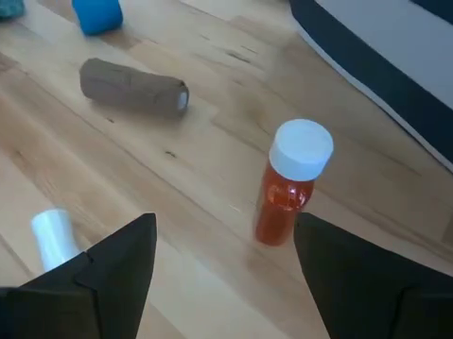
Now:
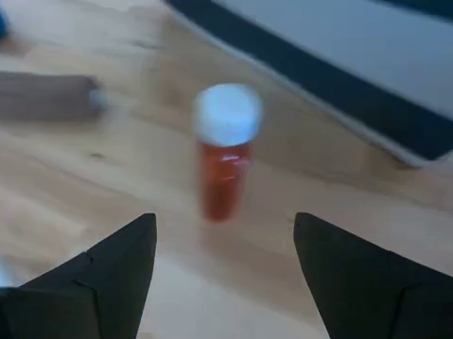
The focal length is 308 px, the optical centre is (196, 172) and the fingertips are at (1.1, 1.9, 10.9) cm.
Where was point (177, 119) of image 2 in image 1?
[256, 138]
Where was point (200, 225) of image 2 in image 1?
[250, 244]
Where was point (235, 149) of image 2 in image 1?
[297, 184]
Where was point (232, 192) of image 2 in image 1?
[286, 222]
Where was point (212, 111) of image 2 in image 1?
[284, 144]
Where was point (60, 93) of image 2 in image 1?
[153, 90]
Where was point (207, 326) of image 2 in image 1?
out of view
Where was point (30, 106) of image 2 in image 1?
[125, 97]
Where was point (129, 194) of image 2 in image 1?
[188, 196]
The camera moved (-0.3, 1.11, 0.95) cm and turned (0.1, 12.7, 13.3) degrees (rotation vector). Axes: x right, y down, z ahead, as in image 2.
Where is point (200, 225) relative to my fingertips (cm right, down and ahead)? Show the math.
Match in image 1: (250, 244)
Lens distortion: small, but the point shifts too little to triangulate reliably
Depth by eye: about 23.4 cm
Right of the camera = (x - centre x) * depth / focal length = (200 - 196) * 23.4 / 308 = 0.3 cm
Down from the camera = (y - centre y) * depth / focal length = (225 - 172) * 23.4 / 308 = 4.0 cm
Offset = (right, down, depth) - fingertips = (0.3, 4.0, 23.4) - (1.1, 1.9, 10.9) = (-0.8, 2.1, 12.5) cm
Is that point where the fingertips would close? no
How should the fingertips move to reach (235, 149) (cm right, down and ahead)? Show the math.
Match in image 1: (297, 184)
Lens distortion: small
Without the rotation = (297, 184) rotated by (-0.1, -12.7, -13.3) degrees = (226, 169)
Disparity in y = 169 - 149 = 20 px
Pixels from centre = 169 - 172 = -3 px
Depth = (focal length * move down - pixels from centre * move ahead) / disparity = (308 * 1.11 - (-3) * 0.95) / 20 = (341.88 - (-2.85)) / 20 = 344.73 / 20 = 17.2 cm
Right of the camera = (x - centre x) * depth / focal length = (235 - 196) * 17.2 / 308 = 2.2 cm
Down from the camera = (y - centre y) * depth / focal length = (149 - 172) * 17.2 / 308 = -1.3 cm
Offset = (right, down, depth) - fingertips = (2.2, -1.3, 17.2) - (1.1, 1.9, 10.9) = (1.1, -3.2, 6.3) cm
Is that point where the fingertips would close? no
